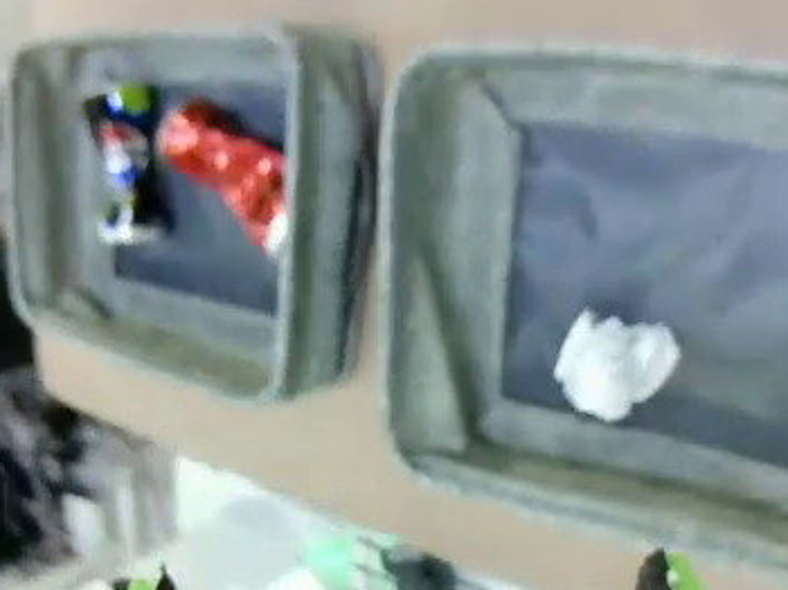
### is the paper ball over 0.03 metres wide
Yep.

